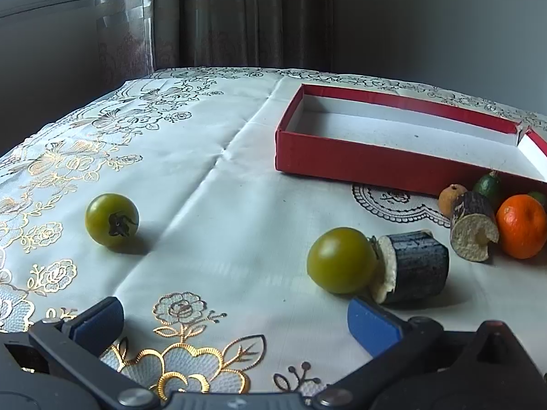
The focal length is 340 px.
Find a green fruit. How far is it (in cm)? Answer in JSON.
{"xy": [343, 259], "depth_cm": 15.3}
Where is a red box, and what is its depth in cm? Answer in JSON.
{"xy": [424, 160], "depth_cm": 21.8}
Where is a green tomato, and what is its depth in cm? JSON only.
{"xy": [112, 215], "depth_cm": 18.9}
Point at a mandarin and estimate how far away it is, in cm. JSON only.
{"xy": [520, 215], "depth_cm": 16.4}
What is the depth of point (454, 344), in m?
0.079
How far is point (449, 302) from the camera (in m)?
0.154
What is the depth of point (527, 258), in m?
0.174
